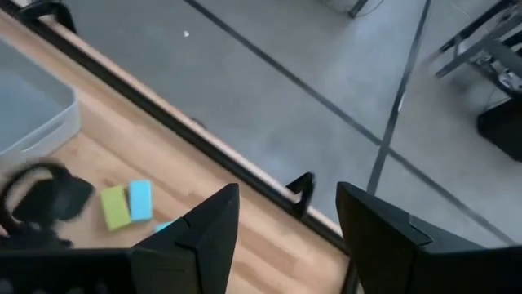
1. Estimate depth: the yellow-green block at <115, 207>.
39.0 cm
